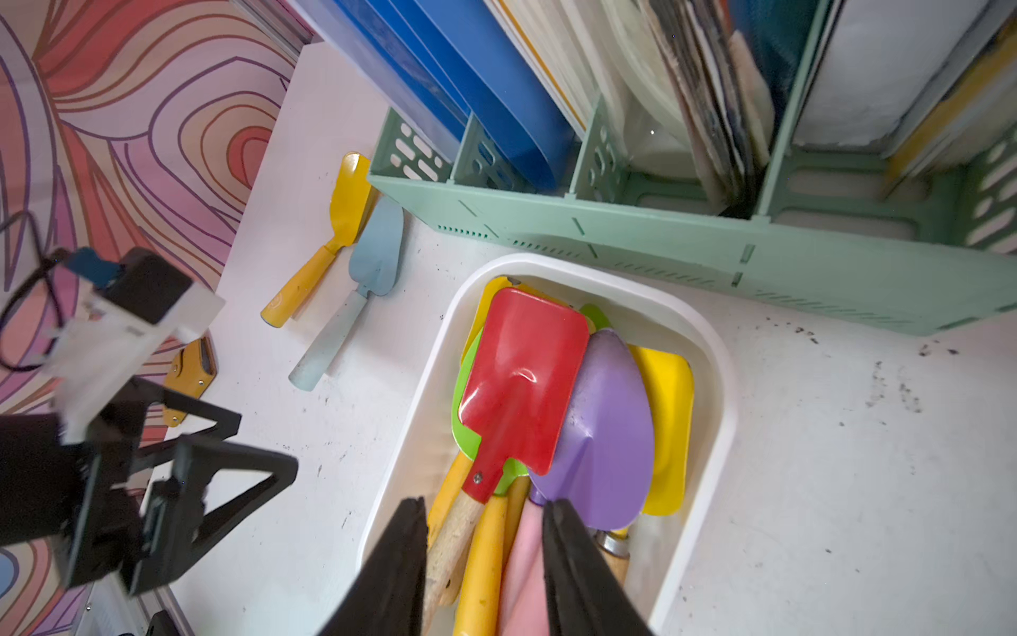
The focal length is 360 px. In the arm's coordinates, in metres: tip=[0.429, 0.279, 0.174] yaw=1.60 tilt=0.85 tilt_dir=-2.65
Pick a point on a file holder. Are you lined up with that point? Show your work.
File holder: pixel (660, 236)
Spot straight below the gripper: (590, 473)
Gap right in the image ~ 0.049 m
Gap up in the image ~ 0.109 m
Image right, in the arm's axes = (cos(yaw), sin(yaw)) = (cos(1.60), sin(1.60)) = (-0.029, 1.000)
Image up, in the arm's axes = (-sin(yaw), cos(yaw)) = (-1.000, -0.029)
Move = gap right * image right + gap up * image up = 0.049 * (-0.029, 1.000) + 0.109 * (-1.000, -0.029) = (-0.110, 0.046) m
New position = tip + move = (0.429, 0.279) + (-0.110, 0.046) = (0.319, 0.325) m
Distance to move = sqrt((-0.110)**2 + 0.046**2) = 0.119 m
Lined up (within 0.02 m)? 0.119 >= 0.02, so no
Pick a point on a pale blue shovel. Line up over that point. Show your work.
Pale blue shovel: pixel (379, 253)
Spot straight below the gripper: (590, 473)
Gap right in the image ~ -0.207 m
Gap up in the image ~ 0.180 m
Image right, in the arm's axes = (cos(yaw), sin(yaw)) = (cos(1.60), sin(1.60)) = (-0.029, 1.000)
Image up, in the arm's axes = (-sin(yaw), cos(yaw)) = (-1.000, -0.029)
Move = gap right * image right + gap up * image up = -0.207 * (-0.029, 1.000) + 0.180 * (-1.000, -0.029) = (-0.174, -0.212) m
New position = tip + move = (0.429, 0.279) + (-0.174, -0.212) = (0.255, 0.067) m
Distance to move = sqrt((-0.174)**2 + (-0.212)**2) = 0.274 m
Lined up before the move (within 0.02 m)? 0.274 >= 0.02, so no
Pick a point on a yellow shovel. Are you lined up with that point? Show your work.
Yellow shovel: pixel (347, 203)
Spot straight below the gripper: (590, 473)
Gap right in the image ~ -0.250 m
Gap up in the image ~ 0.240 m
Image right, in the arm's axes = (cos(yaw), sin(yaw)) = (cos(1.60), sin(1.60)) = (-0.029, 1.000)
Image up, in the arm's axes = (-sin(yaw), cos(yaw)) = (-1.000, -0.029)
Move = gap right * image right + gap up * image up = -0.250 * (-0.029, 1.000) + 0.240 * (-1.000, -0.029) = (-0.233, -0.257) m
New position = tip + move = (0.429, 0.279) + (-0.233, -0.257) = (0.196, 0.022) m
Distance to move = sqrt((-0.233)**2 + (-0.257)**2) = 0.347 m
Lined up (within 0.02 m)? 0.347 >= 0.02, so no
